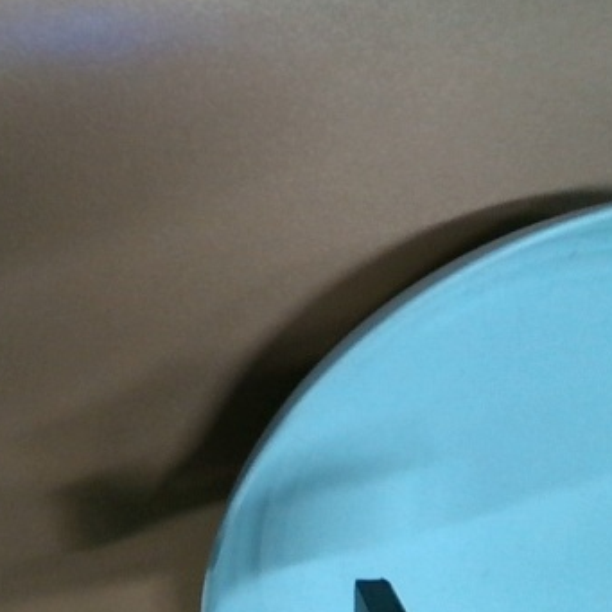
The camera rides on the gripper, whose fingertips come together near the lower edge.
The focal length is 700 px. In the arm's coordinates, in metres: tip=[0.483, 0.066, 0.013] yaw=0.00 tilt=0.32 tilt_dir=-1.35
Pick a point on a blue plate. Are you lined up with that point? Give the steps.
Blue plate: pixel (537, 445)
Spot straight below the gripper: (161, 547)
Offset right in the image ~ 0.095 m
Offset up in the image ~ 0.024 m
Image right, in the arm's axes = (cos(yaw), sin(yaw)) = (cos(0.00), sin(0.00)) = (1.000, 0.000)
Image up, in the arm's axes = (-sin(yaw), cos(yaw)) = (0.000, 1.000)
Move = offset right * image right + offset up * image up = 0.095 * (1.000, 0.000) + 0.024 * (0.000, 1.000) = (0.095, 0.024) m
Target = tip + move = (0.483, 0.066) + (0.095, 0.024) = (0.578, 0.090) m
Length of the move = sqrt(0.095**2 + 0.024**2) = 0.098 m
Lined up (within 0.02 m)? 0.098 >= 0.02, so no
